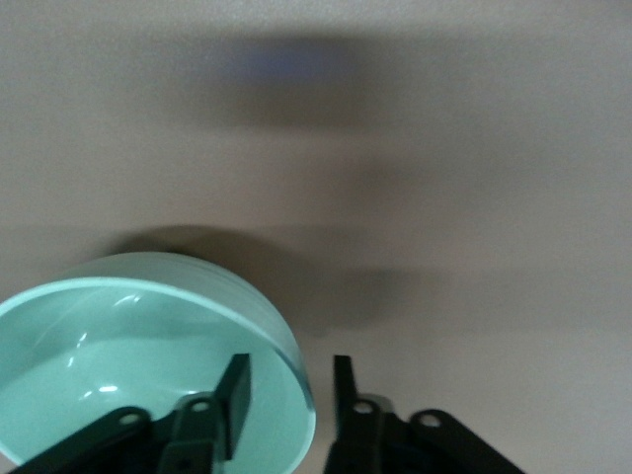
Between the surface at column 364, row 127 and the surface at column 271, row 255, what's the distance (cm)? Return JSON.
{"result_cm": 7.1}
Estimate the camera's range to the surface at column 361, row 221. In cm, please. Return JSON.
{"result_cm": 17.1}
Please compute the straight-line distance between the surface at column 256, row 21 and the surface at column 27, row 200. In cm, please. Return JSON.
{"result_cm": 12.6}
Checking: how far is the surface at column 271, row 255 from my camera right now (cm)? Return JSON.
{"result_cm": 17.9}
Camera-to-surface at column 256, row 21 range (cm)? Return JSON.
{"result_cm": 13.5}
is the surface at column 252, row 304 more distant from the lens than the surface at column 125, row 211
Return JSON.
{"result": false}
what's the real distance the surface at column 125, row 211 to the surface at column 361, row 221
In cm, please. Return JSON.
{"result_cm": 10.5}
